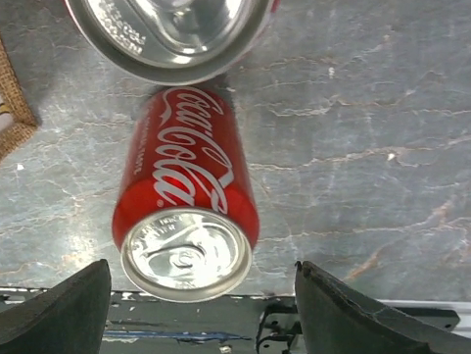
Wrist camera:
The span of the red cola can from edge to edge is 5.9 centimeters.
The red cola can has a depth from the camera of 14.4 centimeters.
